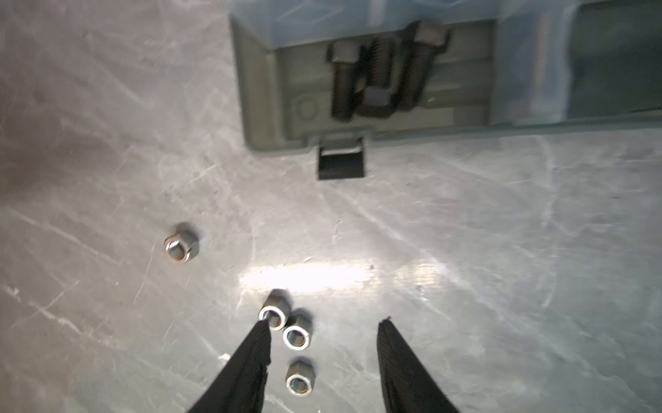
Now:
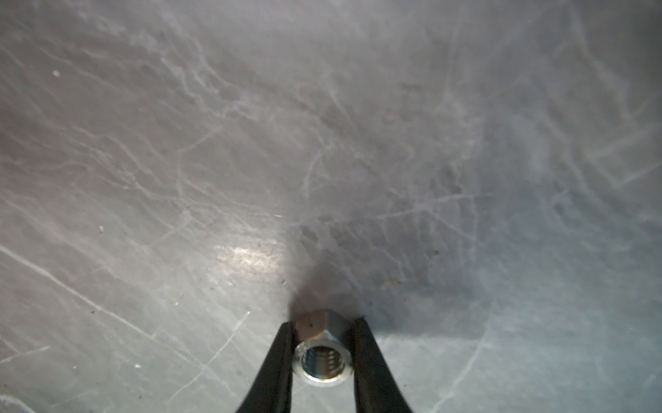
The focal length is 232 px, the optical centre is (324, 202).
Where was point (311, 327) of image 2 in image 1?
[173, 236]
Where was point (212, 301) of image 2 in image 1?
[139, 237]
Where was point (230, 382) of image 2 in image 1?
[157, 283]
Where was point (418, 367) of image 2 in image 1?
[233, 254]
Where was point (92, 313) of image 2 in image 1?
[94, 256]
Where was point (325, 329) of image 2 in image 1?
[176, 234]
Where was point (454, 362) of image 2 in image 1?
[246, 247]
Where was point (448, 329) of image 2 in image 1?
[236, 230]
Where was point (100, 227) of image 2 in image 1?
[92, 211]
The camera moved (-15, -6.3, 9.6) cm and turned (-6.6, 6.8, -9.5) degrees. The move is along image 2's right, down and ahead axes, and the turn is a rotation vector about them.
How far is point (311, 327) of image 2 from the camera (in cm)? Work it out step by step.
Same point in image 1: (173, 236)
Lens distortion: small, but non-square pixels can throw off triangulation
Depth ≈ 8.9 cm
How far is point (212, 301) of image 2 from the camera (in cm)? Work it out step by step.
Same point in image 1: (139, 237)
Lens distortion: small
Without the rotation = (139, 237) rotated by (6.6, -6.8, 9.5) degrees = (88, 176)
Parallax in y = 176 - 301 = -125 px
Pixels from centre = 176 - 202 = -26 px
Depth = (focal length · move down - pixels from centre · move ahead) / parallax = (232 · (-6.3) - (-26) · 9.6) / (-125) = (-1461.6 - (-249.6)) / (-125) = -1212 / (-125) = 9.7 cm
